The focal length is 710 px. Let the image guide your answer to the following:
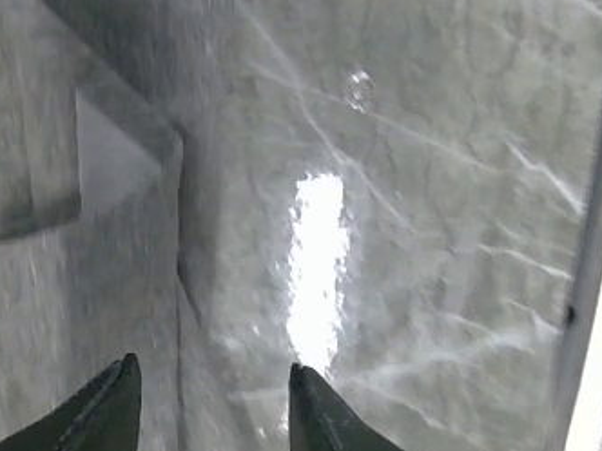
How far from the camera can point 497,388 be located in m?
0.232

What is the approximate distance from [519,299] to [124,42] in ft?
0.459

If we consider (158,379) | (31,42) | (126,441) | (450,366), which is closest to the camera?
(126,441)

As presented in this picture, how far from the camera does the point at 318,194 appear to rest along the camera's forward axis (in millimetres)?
205

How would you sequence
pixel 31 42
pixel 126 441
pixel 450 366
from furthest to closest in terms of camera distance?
1. pixel 450 366
2. pixel 31 42
3. pixel 126 441

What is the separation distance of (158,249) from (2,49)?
6.5 centimetres

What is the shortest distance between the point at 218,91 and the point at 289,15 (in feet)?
0.088

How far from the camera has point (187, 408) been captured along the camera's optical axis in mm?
212

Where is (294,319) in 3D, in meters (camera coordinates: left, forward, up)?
(0.002, 0.212, -0.028)

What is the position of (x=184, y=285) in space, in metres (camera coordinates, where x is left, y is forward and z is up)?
(0.034, 0.203, -0.017)

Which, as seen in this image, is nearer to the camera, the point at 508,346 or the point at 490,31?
the point at 490,31

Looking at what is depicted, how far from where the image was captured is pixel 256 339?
0.212 meters

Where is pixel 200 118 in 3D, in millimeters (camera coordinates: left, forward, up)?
(27, 194, 29)

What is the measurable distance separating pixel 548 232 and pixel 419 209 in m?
0.042

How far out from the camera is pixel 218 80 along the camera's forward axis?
193 mm

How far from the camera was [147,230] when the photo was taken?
0.620ft

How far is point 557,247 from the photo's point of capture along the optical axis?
0.224 metres

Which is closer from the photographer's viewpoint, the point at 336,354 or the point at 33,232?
the point at 33,232

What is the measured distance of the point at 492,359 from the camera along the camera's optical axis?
22.9cm

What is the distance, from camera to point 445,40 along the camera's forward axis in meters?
0.202

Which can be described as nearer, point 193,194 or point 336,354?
point 193,194

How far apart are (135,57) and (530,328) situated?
14.5 cm

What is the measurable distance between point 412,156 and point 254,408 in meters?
0.089
